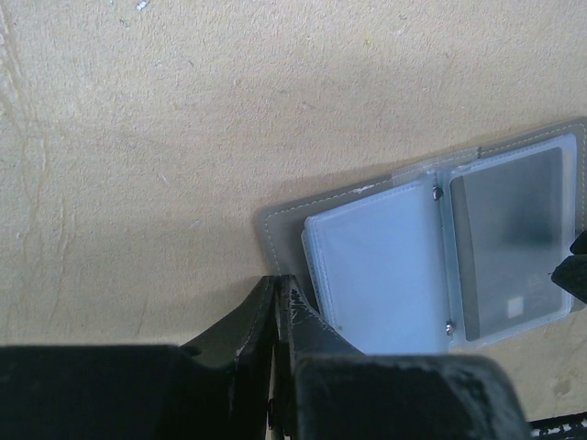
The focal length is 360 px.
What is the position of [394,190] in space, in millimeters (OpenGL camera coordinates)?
(40, 14, -148)

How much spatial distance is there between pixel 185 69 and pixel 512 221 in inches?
5.98

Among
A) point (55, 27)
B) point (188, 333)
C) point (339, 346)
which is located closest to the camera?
point (339, 346)

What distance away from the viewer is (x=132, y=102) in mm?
125

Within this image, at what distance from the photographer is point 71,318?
142 millimetres

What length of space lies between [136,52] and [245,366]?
113 millimetres

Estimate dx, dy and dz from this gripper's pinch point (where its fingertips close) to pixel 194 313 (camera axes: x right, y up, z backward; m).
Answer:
(-0.036, -0.014, -0.004)

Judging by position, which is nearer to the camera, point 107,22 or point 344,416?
point 344,416

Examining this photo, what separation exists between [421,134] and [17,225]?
6.34 inches

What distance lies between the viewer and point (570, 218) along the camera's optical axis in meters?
0.170

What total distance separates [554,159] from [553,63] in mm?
42

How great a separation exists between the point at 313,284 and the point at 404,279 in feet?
0.137

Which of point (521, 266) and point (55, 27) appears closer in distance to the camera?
point (55, 27)

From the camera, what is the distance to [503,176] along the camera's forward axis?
0.155 m

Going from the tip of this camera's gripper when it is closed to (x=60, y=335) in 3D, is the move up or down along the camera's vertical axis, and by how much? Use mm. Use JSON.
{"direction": "down", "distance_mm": 20}

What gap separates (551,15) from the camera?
15.0cm

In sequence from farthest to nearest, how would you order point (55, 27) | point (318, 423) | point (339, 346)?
point (55, 27) → point (339, 346) → point (318, 423)

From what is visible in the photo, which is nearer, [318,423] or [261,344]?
[318,423]

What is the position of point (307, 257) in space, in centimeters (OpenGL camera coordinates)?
(0.4, -1.4, -15.0)

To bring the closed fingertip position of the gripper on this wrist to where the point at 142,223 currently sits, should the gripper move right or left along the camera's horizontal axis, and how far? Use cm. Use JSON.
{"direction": "left", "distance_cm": 5.2}

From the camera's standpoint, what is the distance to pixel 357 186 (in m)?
0.152

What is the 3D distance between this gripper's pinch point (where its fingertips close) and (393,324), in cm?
5.7

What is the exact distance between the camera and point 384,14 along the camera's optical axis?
5.32 inches

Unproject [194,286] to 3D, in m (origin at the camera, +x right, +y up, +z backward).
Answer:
(-0.043, -0.026, -0.149)

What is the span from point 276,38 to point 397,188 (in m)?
0.075

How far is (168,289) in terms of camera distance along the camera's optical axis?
14.7 cm

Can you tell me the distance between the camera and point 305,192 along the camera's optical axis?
0.486 ft
